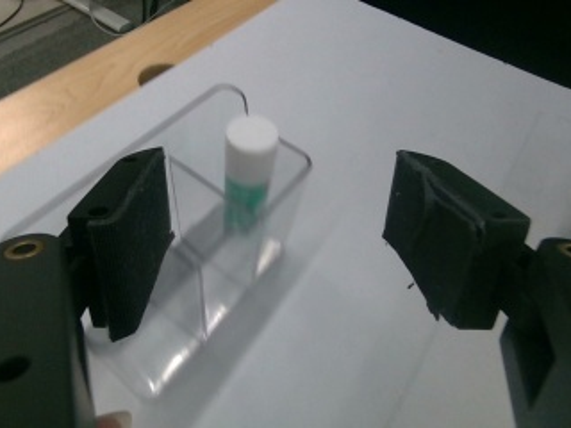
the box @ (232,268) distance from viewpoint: 21 centimeters
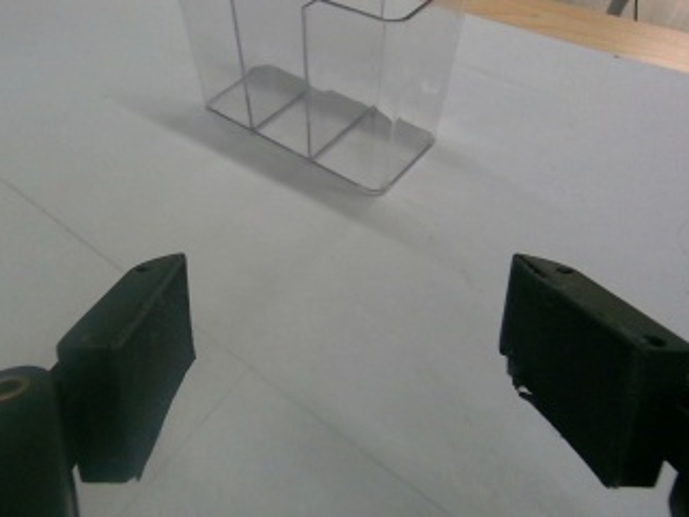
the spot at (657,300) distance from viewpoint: 20 centimeters
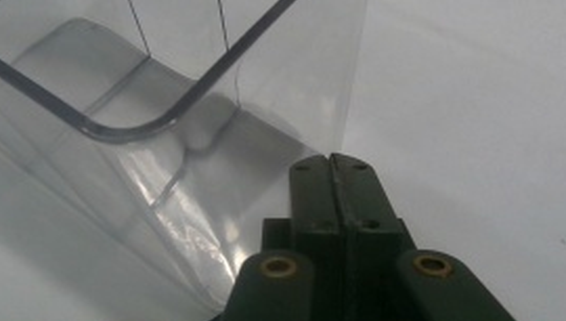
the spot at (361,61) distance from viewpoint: 17 centimeters
